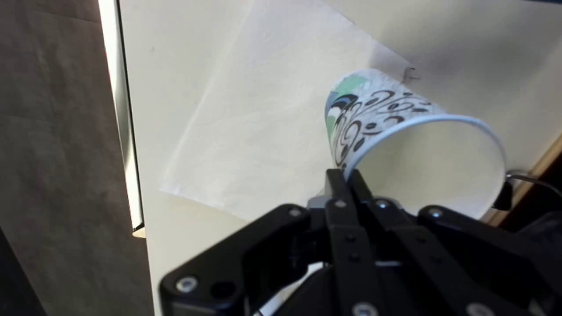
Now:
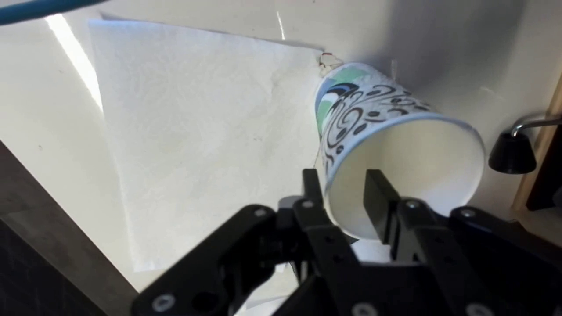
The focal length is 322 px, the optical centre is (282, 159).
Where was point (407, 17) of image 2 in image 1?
[477, 66]
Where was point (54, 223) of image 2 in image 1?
[0, 134]
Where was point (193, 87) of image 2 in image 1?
[307, 53]
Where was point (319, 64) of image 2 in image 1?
[404, 74]
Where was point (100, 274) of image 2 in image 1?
[25, 203]
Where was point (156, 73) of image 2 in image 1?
[288, 31]
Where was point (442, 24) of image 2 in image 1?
[496, 81]
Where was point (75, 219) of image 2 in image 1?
[138, 124]
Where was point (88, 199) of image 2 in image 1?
[163, 110]
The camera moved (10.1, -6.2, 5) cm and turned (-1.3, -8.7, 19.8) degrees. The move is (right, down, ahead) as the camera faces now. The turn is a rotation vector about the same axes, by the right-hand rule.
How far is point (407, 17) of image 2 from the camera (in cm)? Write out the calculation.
Match in image 1: (477, 66)
Lens distortion: small
With the camera's turn undone = (477, 66) rotated by (1.3, 8.7, -19.8) degrees = (501, -29)
Shift in x = 501 − 407 = 94 px
Pixels from centre = 501 − 282 = 219 px
Depth = (focal length × move right − pixels from centre × move ahead) / shift = (322 × 10.1 − 219 × 5) / 94 = (3252.2 − 1095) / 94 = 2157.2 / 94 = 22.9 cm
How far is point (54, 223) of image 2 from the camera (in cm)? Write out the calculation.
Match in image 1: (0, 134)
Lens distortion: small
With the camera's turn undone = (0, 134) rotated by (1.3, 8.7, -19.8) degrees = (82, 209)
Shift in x = 82 − 54 = 28 px
Pixels from centre = 82 − 282 = -200 px
Depth = (focal length × move right − pixels from centre × move ahead) / shift = (322 × 10.1 − (-200) × 5) / 28 = (3252.2 − (-1000)) / 28 = 4252.2 / 28 = 151.9 cm
